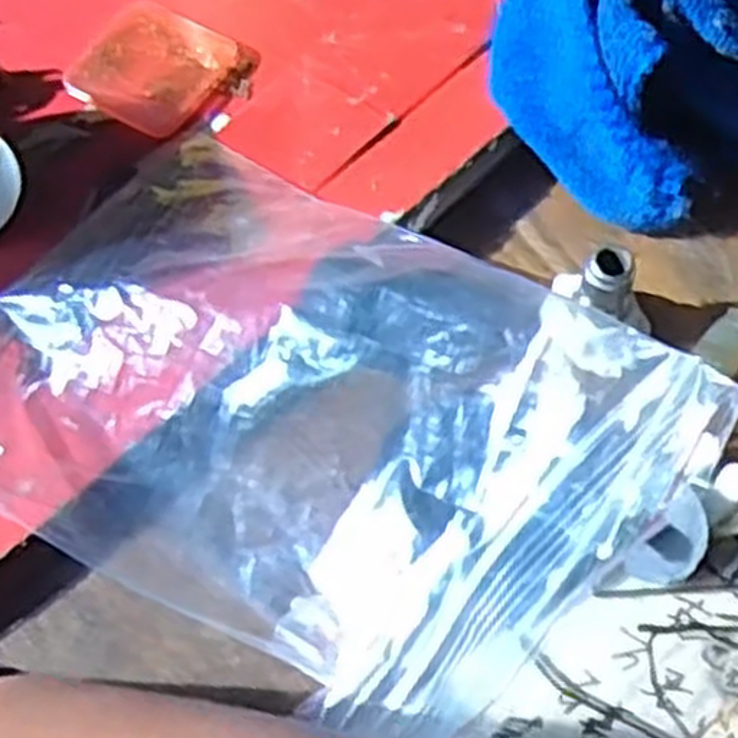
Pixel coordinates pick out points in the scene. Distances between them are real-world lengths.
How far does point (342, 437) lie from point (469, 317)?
0.04m

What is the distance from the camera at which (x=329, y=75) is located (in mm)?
289

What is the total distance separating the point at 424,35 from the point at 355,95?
0.097 ft

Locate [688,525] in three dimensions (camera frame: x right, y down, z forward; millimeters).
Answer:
(67, 32, 233)

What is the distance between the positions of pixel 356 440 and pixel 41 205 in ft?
0.34

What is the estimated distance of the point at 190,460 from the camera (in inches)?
9.44

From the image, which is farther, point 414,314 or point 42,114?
point 42,114

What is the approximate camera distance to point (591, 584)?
0.783ft

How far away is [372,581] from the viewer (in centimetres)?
23.2

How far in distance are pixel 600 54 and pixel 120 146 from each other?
0.403 feet

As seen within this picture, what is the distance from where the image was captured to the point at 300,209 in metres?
0.26

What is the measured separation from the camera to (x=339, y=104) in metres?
0.28

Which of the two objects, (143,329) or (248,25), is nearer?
(143,329)

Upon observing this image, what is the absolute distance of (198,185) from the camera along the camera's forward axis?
0.893 ft

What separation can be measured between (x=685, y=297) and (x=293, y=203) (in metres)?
0.10

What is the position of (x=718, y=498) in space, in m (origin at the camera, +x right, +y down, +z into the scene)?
(0.075, 0.027, 0.237)

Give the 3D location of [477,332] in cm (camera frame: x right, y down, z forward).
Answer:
(2.3, -0.8, 23.0)

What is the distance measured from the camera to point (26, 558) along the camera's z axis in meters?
0.24

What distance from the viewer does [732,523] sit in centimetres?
23.8

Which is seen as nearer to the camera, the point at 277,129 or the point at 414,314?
the point at 414,314

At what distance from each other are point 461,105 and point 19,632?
0.534ft
